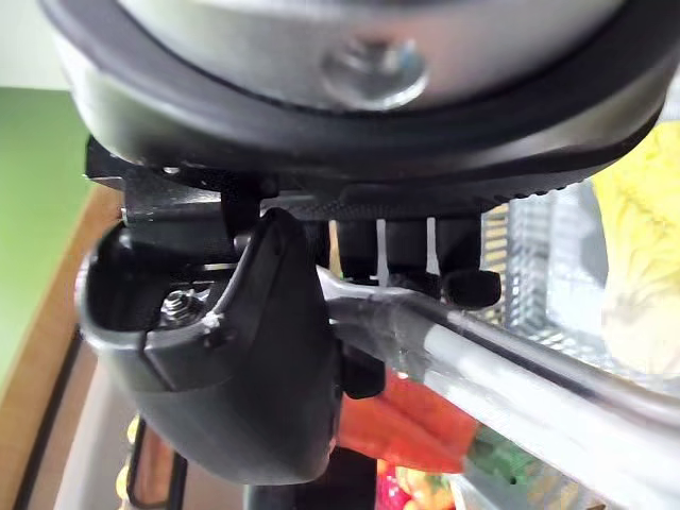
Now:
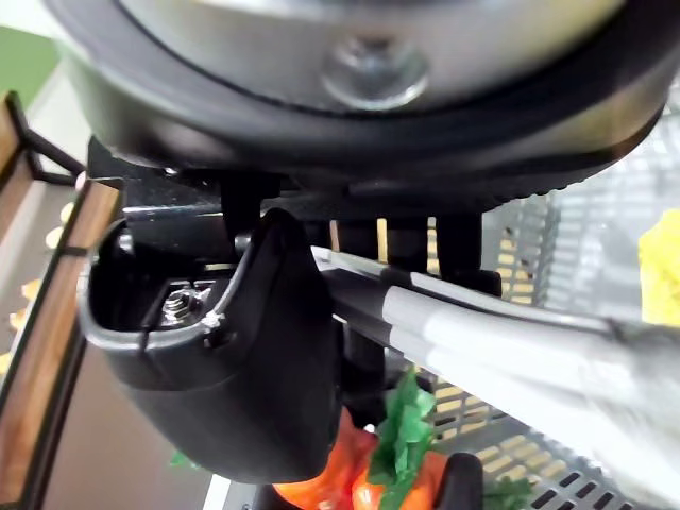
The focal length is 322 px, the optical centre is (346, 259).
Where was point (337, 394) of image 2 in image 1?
on the gripper
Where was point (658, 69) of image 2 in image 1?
on the gripper
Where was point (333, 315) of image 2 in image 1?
on the gripper
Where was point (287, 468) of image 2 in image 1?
on the gripper
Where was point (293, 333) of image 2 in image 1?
on the gripper
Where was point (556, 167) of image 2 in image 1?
on the gripper
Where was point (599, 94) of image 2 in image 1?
on the gripper
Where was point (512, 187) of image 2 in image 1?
on the gripper
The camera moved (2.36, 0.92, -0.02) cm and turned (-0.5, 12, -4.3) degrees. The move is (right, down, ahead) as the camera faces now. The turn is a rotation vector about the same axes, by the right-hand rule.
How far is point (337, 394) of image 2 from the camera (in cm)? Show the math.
Match in image 1: it moves with the camera, so can't triangulate
Depth by eye ≈ 9.0 cm
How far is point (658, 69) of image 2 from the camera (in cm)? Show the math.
Match in image 1: it moves with the camera, so can't triangulate
Depth by eye ≈ 4.5 cm
